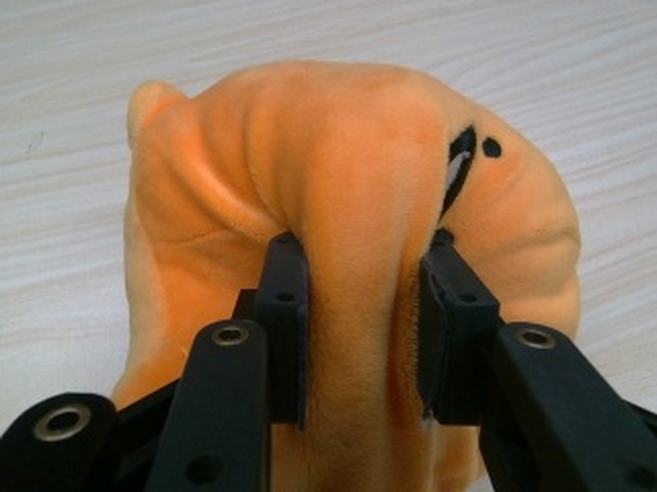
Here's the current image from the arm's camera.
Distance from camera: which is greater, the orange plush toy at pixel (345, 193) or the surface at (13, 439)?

the orange plush toy at pixel (345, 193)

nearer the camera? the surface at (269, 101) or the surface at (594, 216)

the surface at (269, 101)

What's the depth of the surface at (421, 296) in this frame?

90 millimeters

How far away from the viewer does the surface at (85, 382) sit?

170 millimeters

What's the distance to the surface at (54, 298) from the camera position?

189 millimeters

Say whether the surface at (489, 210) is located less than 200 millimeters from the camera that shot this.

yes

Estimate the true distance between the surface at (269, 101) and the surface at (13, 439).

82 millimeters

